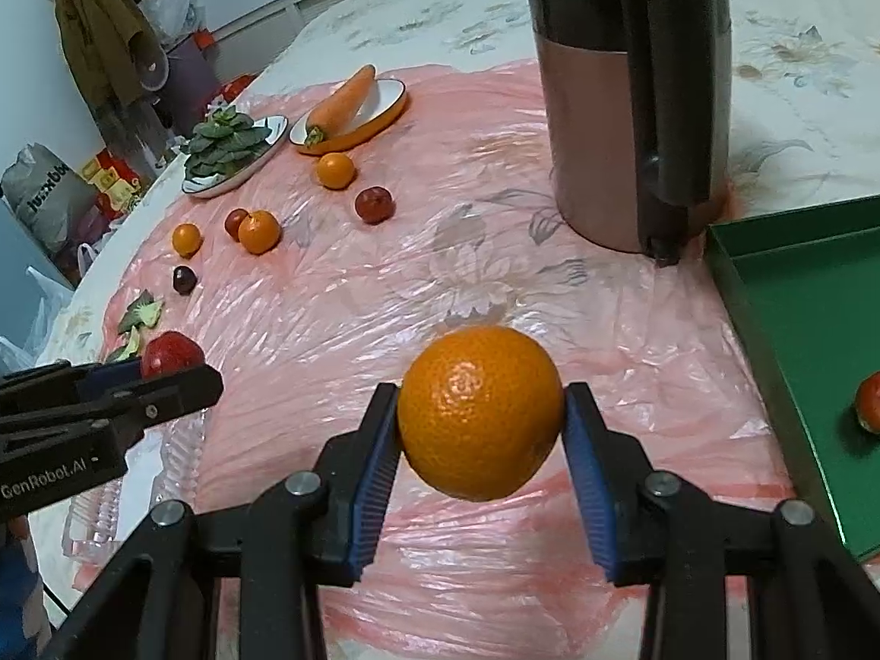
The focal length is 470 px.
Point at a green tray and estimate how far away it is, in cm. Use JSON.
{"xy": [784, 295], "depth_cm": 25.4}
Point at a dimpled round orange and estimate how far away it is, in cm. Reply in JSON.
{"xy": [480, 412], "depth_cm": 9.7}
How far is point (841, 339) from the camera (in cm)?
21.9
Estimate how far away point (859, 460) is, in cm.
16.6
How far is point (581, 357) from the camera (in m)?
0.264
